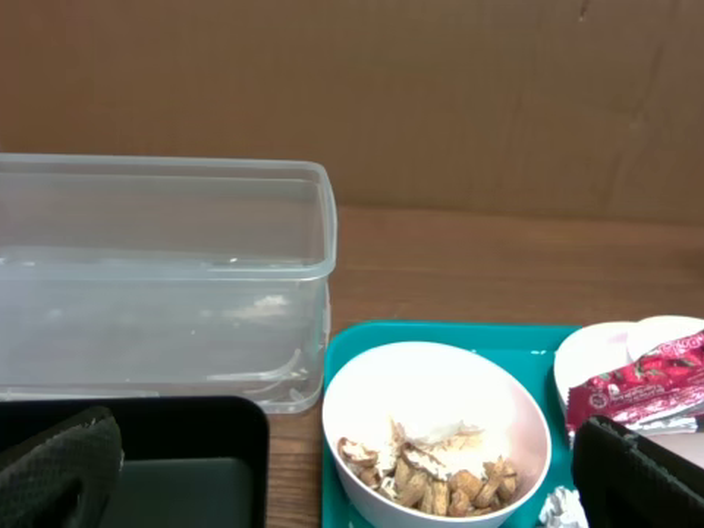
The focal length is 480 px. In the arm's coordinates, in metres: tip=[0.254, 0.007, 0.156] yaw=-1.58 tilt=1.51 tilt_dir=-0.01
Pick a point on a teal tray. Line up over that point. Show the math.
Teal tray: at (518, 345)
Where the gripper would land: below the image
Offset right in the image ≈ 0.147 m
Offset up in the image ≈ 0.233 m
Image right, in the arm's axes = (cos(yaw), sin(yaw)) = (cos(-1.58), sin(-1.58)) = (-0.009, -1.000)
Image up, in the arm's axes = (-sin(yaw), cos(yaw)) = (1.000, -0.009)
Move = offset right * image right + offset up * image up = 0.147 * (-0.009, -1.000) + 0.233 * (1.000, -0.009) = (0.232, -0.149) m
Goal = tip + move = (0.254, 0.007) + (0.232, -0.149) = (0.486, -0.142) m
Distance to move = sqrt(0.232^2 + (-0.149)^2) = 0.276 m
Lined up before moving (within 0.02 m)? 0.276 >= 0.02, so no
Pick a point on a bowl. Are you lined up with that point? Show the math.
Bowl: at (408, 368)
Where the gripper would land: below the image
Offset right in the image ≈ 0.047 m
Offset up in the image ≈ 0.166 m
Image right, in the arm's axes = (cos(yaw), sin(yaw)) = (cos(-1.58), sin(-1.58)) = (-0.009, -1.000)
Image up, in the arm's axes = (-sin(yaw), cos(yaw)) = (1.000, -0.009)
Move = offset right * image right + offset up * image up = 0.047 * (-0.009, -1.000) + 0.166 * (1.000, -0.009) = (0.166, -0.048) m
Goal = tip + move = (0.254, 0.007) + (0.166, -0.048) = (0.420, -0.041) m
Distance to move = sqrt(0.166^2 + (-0.048)^2) = 0.173 m
Lined up (within 0.02 m)? 0.173 >= 0.02, so no
